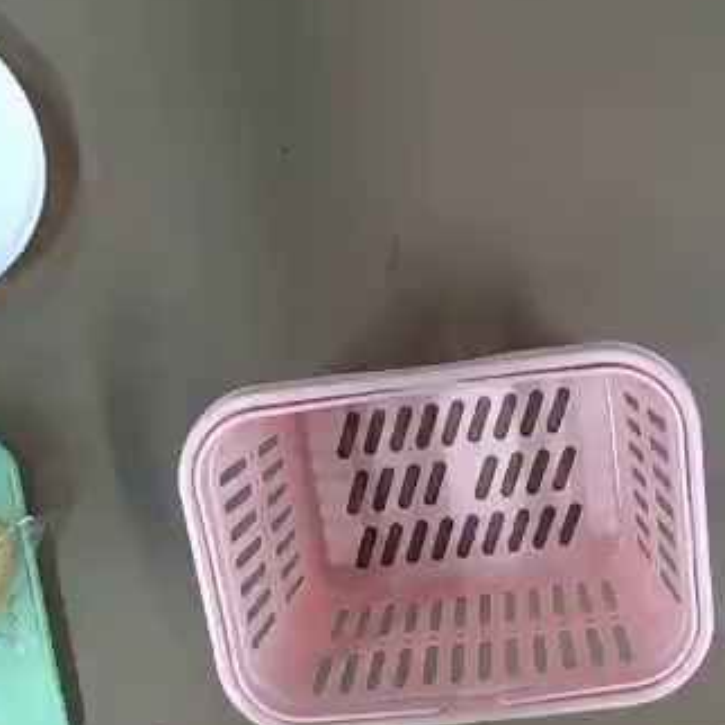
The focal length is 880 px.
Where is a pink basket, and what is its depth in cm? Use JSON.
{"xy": [446, 543], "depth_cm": 62.5}
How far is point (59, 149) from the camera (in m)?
0.572
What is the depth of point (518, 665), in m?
0.518
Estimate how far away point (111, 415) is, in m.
0.611
